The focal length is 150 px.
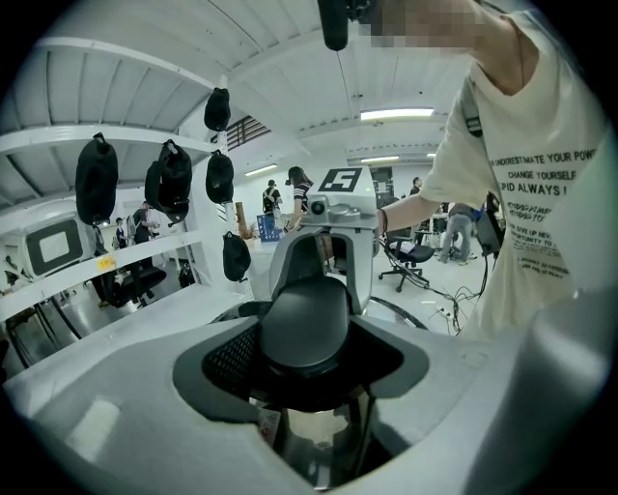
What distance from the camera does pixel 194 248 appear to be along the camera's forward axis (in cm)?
100.1

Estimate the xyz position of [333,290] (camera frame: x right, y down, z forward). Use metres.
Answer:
(0.024, 0.036, 0.115)

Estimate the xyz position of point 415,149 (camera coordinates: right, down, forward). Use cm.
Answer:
(358.8, -311.5, 351.3)

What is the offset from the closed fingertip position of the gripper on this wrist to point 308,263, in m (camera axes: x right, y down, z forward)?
(-0.002, -0.030, 0.082)

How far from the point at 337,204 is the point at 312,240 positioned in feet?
0.185

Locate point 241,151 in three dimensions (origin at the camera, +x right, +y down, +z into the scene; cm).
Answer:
(-178.6, -272.3, 358.2)

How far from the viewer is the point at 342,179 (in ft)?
0.596

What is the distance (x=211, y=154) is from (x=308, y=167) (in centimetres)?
410.4

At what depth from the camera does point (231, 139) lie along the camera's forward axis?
11.606 feet

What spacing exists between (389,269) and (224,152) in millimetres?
2481

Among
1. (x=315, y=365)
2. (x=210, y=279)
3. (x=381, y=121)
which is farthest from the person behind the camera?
(x=381, y=121)

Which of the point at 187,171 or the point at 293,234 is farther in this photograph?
the point at 187,171

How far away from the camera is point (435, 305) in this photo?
3.866ft

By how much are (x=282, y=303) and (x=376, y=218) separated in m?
0.141

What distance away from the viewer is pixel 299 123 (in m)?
2.527

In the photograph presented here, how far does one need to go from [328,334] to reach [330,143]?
4510mm

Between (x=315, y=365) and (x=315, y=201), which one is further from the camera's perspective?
(x=315, y=201)

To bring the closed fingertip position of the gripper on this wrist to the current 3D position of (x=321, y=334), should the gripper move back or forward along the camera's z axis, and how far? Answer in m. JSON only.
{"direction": "back", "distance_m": 0.024}

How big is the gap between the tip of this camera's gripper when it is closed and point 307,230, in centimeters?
10.3

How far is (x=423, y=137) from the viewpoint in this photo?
289.9 centimetres

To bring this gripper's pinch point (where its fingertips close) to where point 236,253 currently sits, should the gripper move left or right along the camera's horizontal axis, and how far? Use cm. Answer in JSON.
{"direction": "left", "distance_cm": 34.1}

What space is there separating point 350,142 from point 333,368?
187.08 inches

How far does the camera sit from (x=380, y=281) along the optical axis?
1.867 m

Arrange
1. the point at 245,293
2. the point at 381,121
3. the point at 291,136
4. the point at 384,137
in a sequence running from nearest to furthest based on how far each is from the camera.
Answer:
the point at 245,293 < the point at 381,121 < the point at 291,136 < the point at 384,137

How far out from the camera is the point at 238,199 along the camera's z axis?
4887 millimetres

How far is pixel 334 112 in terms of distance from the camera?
7.220ft

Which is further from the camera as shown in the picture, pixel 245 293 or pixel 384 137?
pixel 384 137
